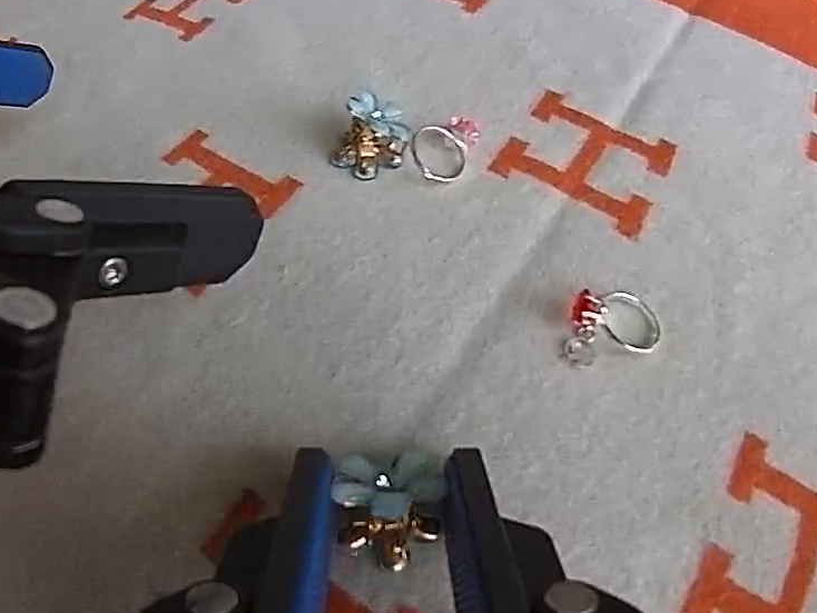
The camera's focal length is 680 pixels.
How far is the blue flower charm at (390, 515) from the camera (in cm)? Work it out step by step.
True span ≈ 2.0 cm
Endpoints: (388, 467), (393, 570)
Span in the image = √((393 − 388)² + (570 − 467)²) = 103 px
Distance from the camera = focal length × true span ÷ span in the image = 680 × 2.0 ÷ 103 = 13.2 cm
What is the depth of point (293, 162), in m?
0.189
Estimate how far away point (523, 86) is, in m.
0.207
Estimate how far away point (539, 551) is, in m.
0.092
